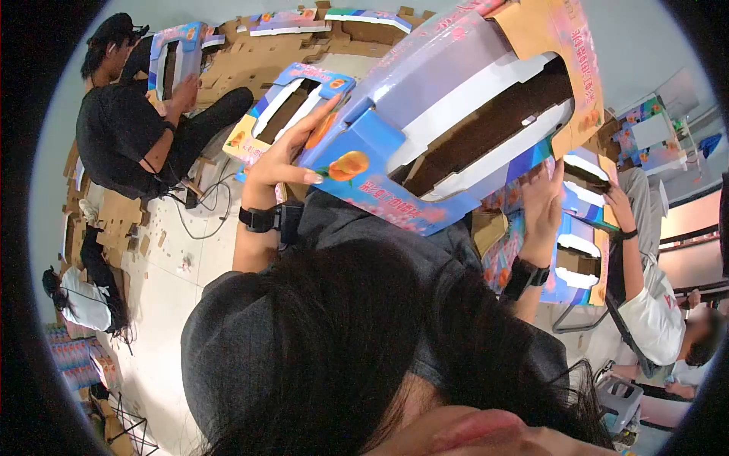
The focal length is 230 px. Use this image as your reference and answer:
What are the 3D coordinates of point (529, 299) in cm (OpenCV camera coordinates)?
(25.6, 12.9, 33.6)

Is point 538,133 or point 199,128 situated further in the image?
point 199,128

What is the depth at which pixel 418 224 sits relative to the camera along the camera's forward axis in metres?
0.379

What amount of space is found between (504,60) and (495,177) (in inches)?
7.00

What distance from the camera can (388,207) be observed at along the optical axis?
337 mm

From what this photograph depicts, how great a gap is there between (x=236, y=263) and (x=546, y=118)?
490mm

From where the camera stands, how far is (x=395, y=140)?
0.239 m

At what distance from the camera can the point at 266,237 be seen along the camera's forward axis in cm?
31.8

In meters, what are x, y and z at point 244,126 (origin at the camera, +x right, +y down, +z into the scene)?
(-0.402, -0.288, 0.542)

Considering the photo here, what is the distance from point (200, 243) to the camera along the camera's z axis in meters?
0.821

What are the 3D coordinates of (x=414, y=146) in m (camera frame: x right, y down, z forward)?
(0.036, -0.090, 0.254)

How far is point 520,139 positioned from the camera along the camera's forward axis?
253mm

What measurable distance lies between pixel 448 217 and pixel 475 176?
9.0 centimetres

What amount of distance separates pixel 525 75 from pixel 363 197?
0.256m

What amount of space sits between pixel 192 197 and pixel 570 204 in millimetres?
1475

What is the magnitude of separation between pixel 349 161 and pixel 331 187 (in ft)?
0.157

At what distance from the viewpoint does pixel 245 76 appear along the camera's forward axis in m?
0.936

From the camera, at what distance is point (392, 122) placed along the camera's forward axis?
8.62 inches

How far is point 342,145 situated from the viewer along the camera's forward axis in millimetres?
235
